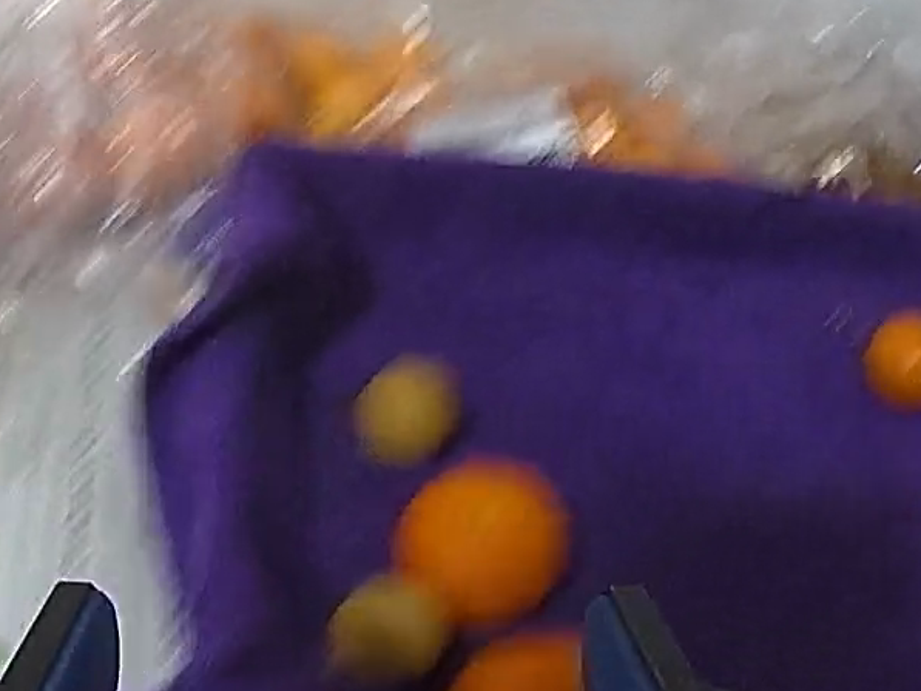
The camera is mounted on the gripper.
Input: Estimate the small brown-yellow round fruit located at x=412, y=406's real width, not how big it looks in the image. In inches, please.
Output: 1.1 in
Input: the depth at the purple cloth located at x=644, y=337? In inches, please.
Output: 12.0 in
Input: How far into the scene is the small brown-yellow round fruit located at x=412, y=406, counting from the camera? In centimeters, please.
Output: 24.9 cm
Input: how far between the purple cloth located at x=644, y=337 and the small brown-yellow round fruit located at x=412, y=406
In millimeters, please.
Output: 100 mm
